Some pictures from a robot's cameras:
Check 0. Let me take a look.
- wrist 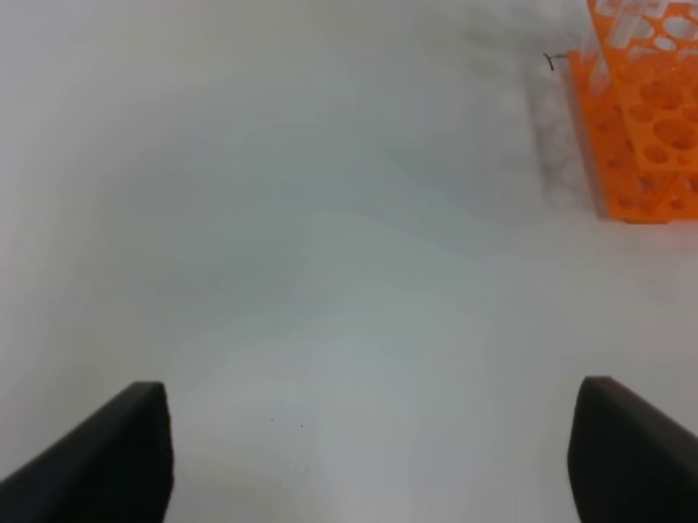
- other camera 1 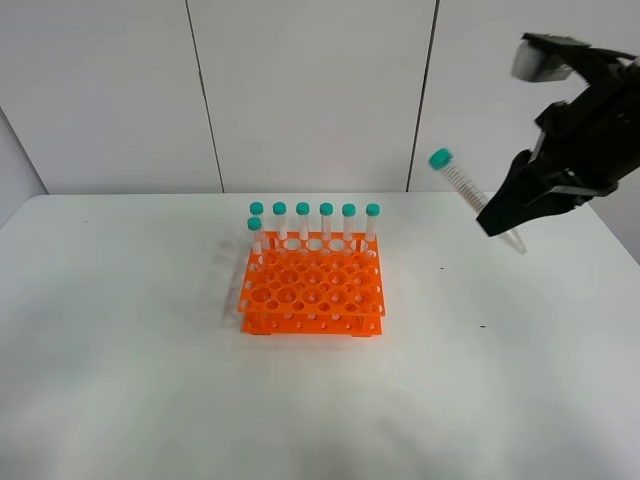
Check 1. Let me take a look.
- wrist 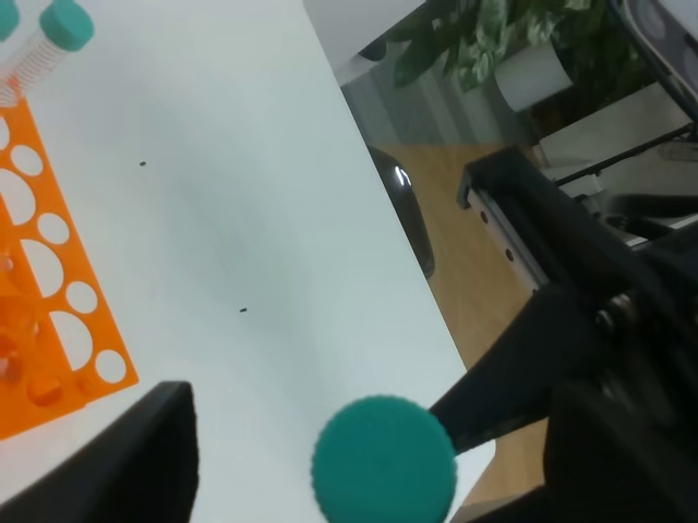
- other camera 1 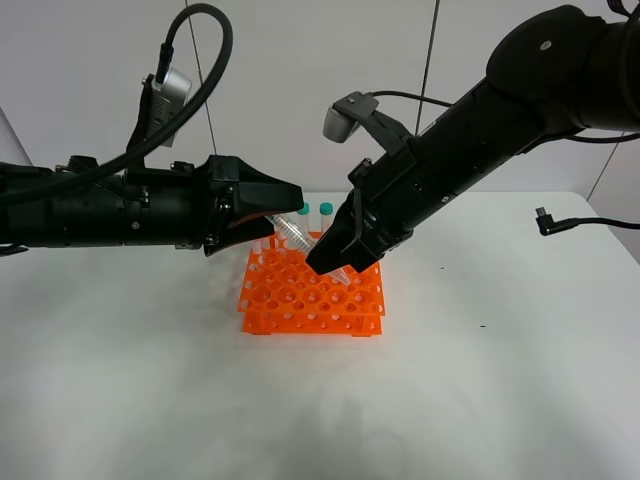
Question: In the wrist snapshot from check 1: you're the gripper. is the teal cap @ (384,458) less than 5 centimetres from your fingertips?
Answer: Yes.

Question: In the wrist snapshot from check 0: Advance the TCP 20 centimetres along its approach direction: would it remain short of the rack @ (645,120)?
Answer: Yes.

